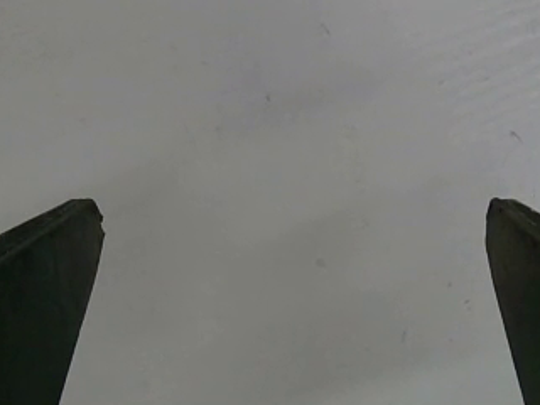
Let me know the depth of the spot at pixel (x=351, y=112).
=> 24.5 centimeters
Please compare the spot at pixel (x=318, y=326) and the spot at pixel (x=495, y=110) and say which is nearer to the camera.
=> the spot at pixel (x=495, y=110)
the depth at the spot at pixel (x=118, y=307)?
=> 29.1 centimeters
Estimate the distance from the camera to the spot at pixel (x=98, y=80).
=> 25.9 centimeters
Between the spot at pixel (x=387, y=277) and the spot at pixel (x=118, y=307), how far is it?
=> 11.5 centimeters
